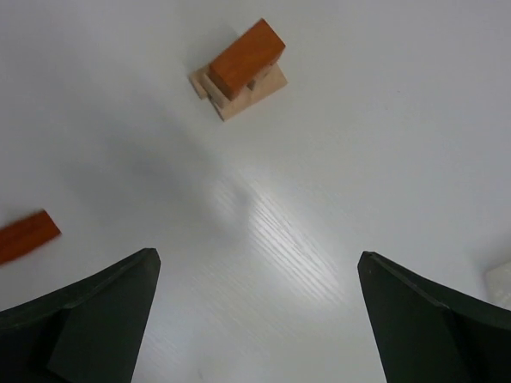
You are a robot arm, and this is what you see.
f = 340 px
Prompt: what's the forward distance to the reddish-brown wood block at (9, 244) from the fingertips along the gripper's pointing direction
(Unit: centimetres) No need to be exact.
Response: About 9 centimetres along the axis.

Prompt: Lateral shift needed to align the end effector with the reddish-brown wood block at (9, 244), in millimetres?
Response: Roughly 219 millimetres to the left for the reddish-brown wood block at (9, 244).

